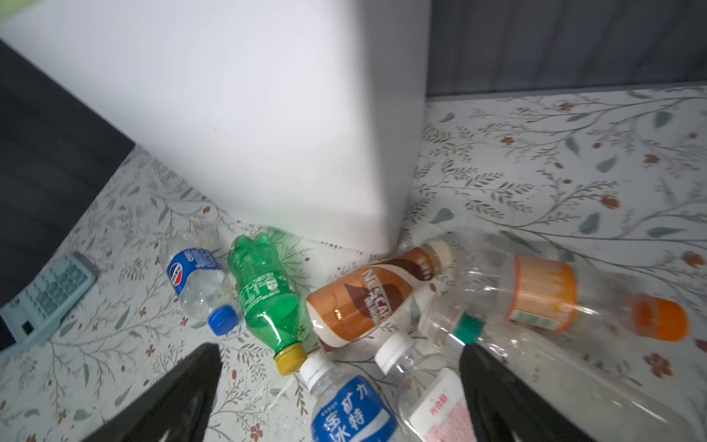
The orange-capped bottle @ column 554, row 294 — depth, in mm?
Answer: 198
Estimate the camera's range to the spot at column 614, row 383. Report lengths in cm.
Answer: 16.7
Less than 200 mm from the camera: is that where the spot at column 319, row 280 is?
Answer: no
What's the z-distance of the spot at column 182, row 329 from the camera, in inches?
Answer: 13.4
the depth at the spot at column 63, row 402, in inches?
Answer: 13.2
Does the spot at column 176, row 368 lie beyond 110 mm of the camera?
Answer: no
